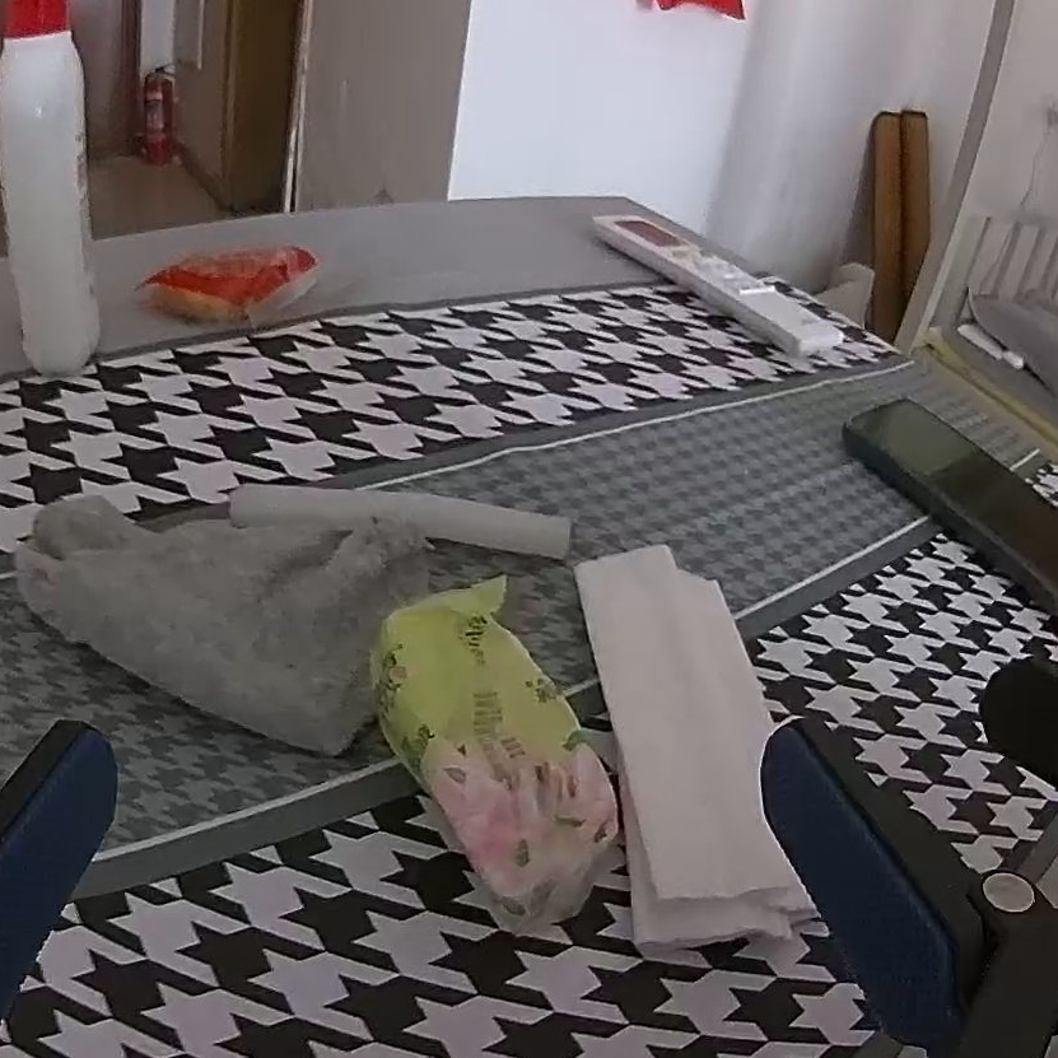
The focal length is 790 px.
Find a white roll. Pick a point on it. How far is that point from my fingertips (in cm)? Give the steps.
Where the fingertips would meet: pixel (435, 700), depth ≈ 13.1 cm
White roll: pixel (256, 503), depth ≈ 24.2 cm
Forward = object depth - fingertip depth = 24.2 - 13.1 = 11.1 cm
Right of the fingertips ≈ -5.6 cm
Down from the fingertips ≈ -3.2 cm
Straight-line distance = √(forward² + right² + down²) = √(11.1² + (-5.6)² + (-3.2)²) = 12.8 cm
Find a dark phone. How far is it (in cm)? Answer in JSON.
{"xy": [900, 441], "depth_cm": 32.3}
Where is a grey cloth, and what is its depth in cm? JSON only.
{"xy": [250, 624], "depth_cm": 19.6}
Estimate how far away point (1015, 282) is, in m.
1.38
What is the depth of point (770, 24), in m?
1.44
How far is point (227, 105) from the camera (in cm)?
246.8
